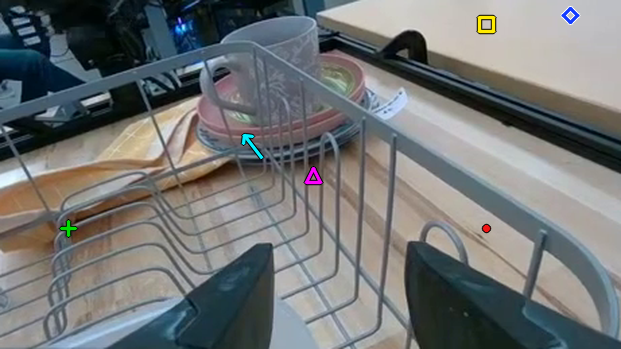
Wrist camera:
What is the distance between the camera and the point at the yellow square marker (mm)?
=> Approximately 766 mm
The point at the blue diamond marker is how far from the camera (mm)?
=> Approximately 720 mm
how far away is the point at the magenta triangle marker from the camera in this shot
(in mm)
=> Approximately 451 mm
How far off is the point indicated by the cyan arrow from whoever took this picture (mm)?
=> Approximately 452 mm
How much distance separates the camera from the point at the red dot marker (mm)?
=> Approximately 334 mm
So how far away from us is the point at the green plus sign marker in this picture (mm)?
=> Approximately 406 mm
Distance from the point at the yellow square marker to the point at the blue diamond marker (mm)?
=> Approximately 124 mm
